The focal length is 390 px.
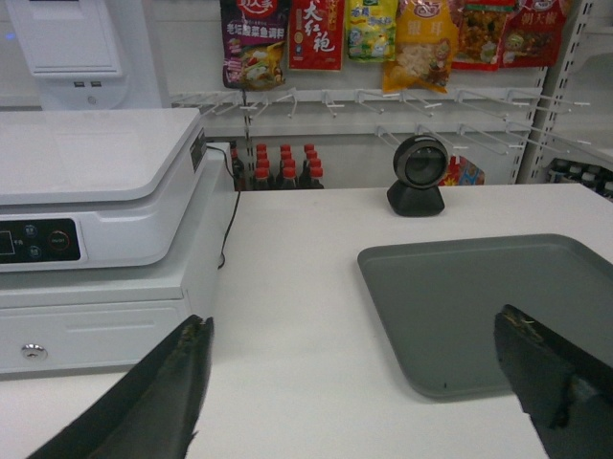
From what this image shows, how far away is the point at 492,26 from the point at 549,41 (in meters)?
0.163

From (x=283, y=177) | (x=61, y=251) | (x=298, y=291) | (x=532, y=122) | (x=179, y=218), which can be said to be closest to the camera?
(x=61, y=251)

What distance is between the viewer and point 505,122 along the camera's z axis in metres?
1.188

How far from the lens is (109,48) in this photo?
1.744ft

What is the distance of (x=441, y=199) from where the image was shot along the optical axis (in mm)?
683

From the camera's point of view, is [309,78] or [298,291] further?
[309,78]

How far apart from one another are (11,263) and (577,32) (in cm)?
138.5

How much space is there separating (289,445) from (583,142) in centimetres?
117.5

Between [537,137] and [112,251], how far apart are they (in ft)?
4.292

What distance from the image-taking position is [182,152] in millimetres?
430

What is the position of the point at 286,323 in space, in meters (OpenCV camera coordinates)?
(-0.034, 0.101, 0.444)

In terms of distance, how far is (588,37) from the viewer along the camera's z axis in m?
1.074

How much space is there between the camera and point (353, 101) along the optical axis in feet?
3.658

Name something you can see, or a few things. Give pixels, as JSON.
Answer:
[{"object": "black cable", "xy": [234, 214]}]

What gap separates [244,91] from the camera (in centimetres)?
106.3

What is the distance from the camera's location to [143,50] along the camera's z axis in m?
0.563

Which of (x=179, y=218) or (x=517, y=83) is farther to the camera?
(x=517, y=83)

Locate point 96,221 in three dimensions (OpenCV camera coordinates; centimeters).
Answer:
(-17.7, -1.2, 30.7)
